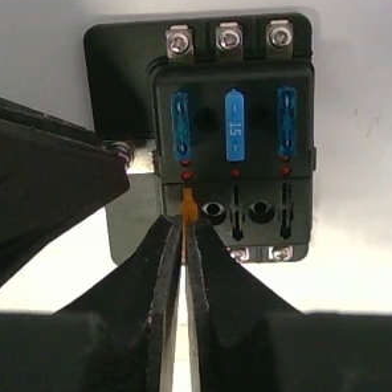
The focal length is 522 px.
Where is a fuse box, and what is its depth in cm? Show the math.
Position in the image: (227, 142)
Edges: (112, 147), (312, 135)
Size in pixels = √((312 - 112)² + (147 - 135)²) = 200 px
Real size ≈ 6.6 cm
Depth = focal length · real size / size in pixels = 522 · 6.6 / 200 = 17.2 cm
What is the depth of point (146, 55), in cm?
16.5
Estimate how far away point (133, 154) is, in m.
0.177
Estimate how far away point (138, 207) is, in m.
0.184
